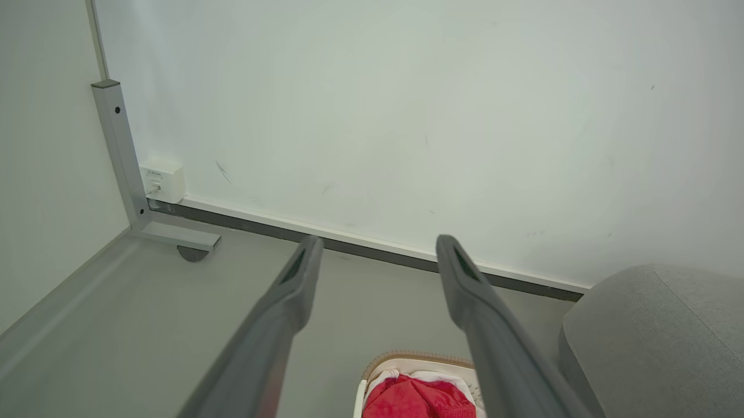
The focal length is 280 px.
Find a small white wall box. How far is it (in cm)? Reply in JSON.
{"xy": [162, 182], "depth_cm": 69.3}
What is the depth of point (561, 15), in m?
0.500
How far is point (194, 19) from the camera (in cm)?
53.8
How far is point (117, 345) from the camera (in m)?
0.498
